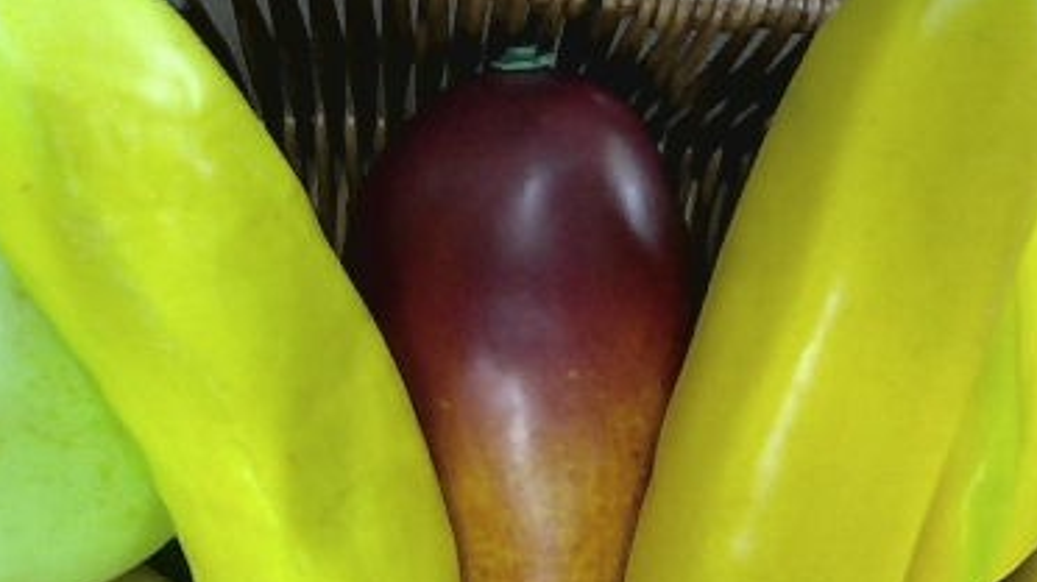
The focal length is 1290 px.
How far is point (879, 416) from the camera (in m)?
0.180
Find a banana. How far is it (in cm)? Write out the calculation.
Location: (918, 132)
Opposite edges: (695, 343), (958, 417)
Size in the image = √((958 - 695)² + (417 - 343)²) = 273 px
Physical size ≈ 3.9 cm
Distance from the camera = focal length · physical size / size in the image = 1290 · 3.9 / 273 = 18.4 cm
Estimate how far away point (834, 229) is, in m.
0.173
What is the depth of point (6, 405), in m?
0.191
